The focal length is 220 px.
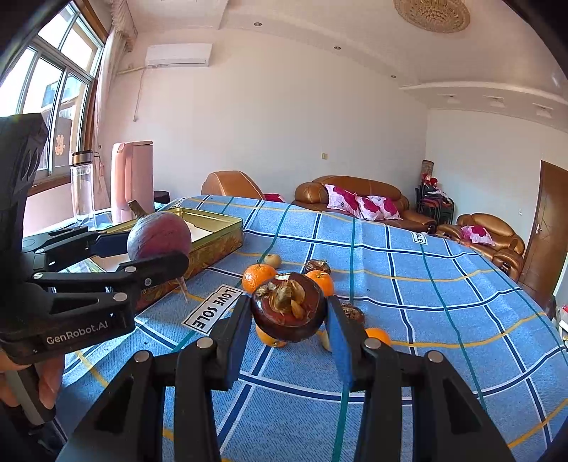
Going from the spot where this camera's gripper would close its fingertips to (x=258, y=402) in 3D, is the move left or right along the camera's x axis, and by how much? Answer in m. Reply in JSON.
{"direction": "left", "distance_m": 0.022}

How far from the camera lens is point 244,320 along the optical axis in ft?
0.31

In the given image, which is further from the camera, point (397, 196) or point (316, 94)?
point (397, 196)

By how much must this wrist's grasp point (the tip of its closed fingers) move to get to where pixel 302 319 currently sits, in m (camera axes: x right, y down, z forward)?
(0.007, 0.000, -0.026)

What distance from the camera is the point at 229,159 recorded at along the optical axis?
2.42 metres

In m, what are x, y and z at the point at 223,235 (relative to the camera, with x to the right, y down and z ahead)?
(-0.106, -0.016, 0.359)

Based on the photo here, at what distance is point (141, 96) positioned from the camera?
5.460 ft

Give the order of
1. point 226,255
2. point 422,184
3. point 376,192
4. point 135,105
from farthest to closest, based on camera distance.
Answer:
point 422,184 → point 376,192 → point 135,105 → point 226,255

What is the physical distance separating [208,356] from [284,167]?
284.4cm

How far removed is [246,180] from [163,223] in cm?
146.5

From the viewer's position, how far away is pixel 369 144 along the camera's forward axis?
120.14 inches

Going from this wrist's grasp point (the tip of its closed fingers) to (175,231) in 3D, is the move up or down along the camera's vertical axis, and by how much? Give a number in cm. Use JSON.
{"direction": "up", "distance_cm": 4.6}

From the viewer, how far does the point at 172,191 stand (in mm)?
2285

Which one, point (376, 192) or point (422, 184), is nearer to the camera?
point (376, 192)

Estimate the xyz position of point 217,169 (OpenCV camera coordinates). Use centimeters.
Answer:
(-82.4, -90.1, 241.1)

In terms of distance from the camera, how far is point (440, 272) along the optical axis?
339mm

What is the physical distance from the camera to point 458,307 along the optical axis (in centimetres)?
24.7

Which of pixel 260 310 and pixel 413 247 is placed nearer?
pixel 260 310

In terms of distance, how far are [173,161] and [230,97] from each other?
1025 millimetres

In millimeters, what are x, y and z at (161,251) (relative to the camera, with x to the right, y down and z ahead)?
(-84, 5, 130)

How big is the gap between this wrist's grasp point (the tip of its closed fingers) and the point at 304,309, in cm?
2.5

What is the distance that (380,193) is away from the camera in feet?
9.96

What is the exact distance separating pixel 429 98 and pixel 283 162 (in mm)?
3295

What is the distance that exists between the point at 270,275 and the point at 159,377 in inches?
8.35

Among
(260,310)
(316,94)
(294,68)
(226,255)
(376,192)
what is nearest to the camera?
(260,310)

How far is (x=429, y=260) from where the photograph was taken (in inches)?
14.53

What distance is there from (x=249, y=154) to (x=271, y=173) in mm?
381
